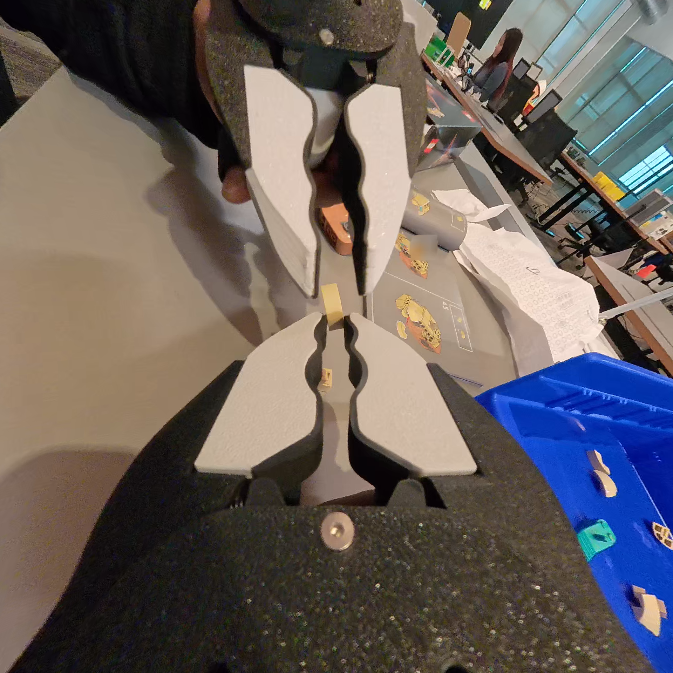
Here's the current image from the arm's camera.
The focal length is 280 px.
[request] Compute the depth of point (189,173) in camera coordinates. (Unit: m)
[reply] 0.22 meters
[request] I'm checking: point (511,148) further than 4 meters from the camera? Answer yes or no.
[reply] No
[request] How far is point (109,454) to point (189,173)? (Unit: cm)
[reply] 21 centimeters
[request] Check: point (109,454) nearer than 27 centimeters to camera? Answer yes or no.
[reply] Yes
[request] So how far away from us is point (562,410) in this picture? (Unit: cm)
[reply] 20 centimeters
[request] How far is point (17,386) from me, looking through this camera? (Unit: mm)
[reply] 116 millimeters
